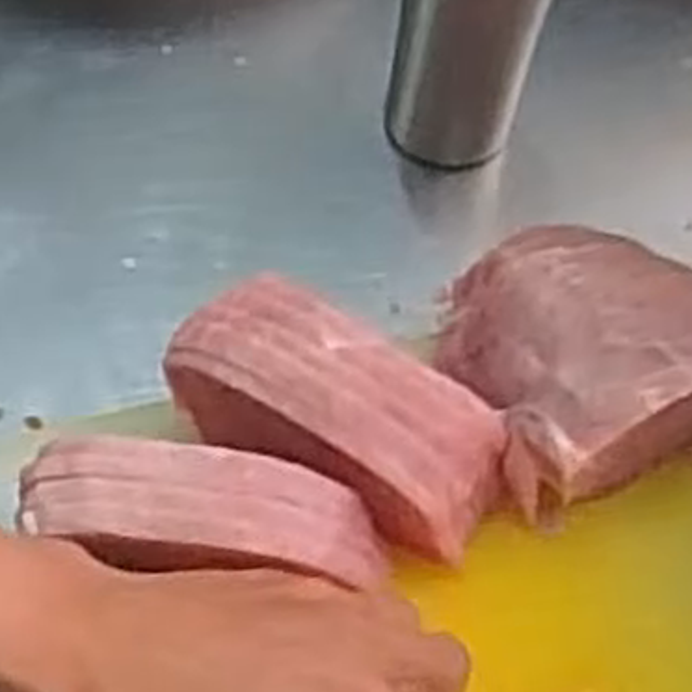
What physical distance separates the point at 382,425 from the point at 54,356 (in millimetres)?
176

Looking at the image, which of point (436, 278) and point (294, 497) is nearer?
point (294, 497)

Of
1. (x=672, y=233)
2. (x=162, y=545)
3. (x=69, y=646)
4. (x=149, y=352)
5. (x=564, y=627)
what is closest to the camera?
(x=69, y=646)

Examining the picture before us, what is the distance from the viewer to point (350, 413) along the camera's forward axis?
53.9 centimetres

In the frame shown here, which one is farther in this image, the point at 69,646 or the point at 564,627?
the point at 564,627

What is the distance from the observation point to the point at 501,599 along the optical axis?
564mm

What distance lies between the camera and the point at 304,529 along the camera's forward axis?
1.702 feet

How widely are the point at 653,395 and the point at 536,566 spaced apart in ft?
0.26

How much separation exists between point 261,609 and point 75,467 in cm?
9.6

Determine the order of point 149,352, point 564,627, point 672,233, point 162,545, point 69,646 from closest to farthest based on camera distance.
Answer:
1. point 69,646
2. point 162,545
3. point 564,627
4. point 149,352
5. point 672,233

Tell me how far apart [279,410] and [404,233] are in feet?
0.55

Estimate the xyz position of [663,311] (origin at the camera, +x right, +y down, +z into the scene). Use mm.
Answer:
(120, -14, 581)

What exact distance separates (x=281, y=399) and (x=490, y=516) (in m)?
0.10

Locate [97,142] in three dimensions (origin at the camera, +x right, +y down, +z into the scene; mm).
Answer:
(-120, -98, 709)

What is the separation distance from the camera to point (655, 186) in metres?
0.72

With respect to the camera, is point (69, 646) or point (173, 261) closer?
point (69, 646)

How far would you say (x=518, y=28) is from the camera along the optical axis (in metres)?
0.64

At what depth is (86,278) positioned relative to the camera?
667 millimetres

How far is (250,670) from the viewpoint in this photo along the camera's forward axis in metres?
0.44

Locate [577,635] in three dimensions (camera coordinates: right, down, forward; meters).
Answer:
(0.084, 0.105, 0.564)

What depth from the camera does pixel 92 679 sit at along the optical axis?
42.5 cm

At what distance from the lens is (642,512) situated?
588 millimetres

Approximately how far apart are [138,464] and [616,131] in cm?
34.7
